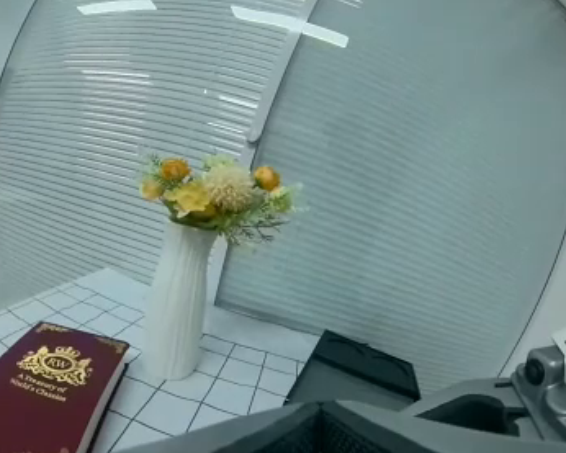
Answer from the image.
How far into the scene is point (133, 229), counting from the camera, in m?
The camera is 0.65 meters from point (133, 229).
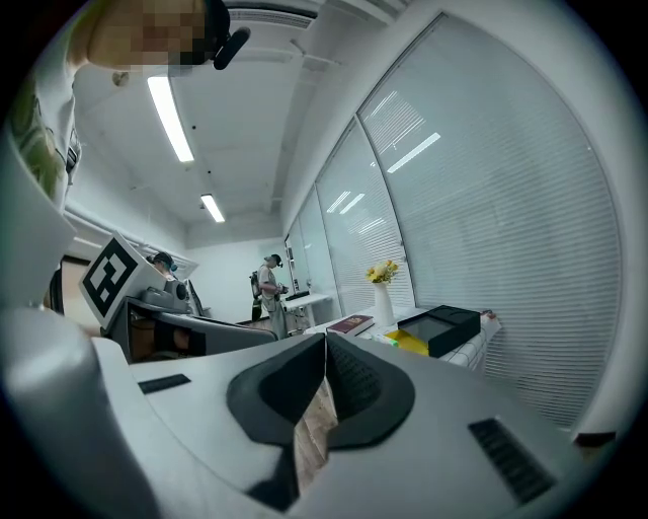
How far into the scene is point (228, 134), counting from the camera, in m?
The camera is 1.82 meters from point (228, 134).
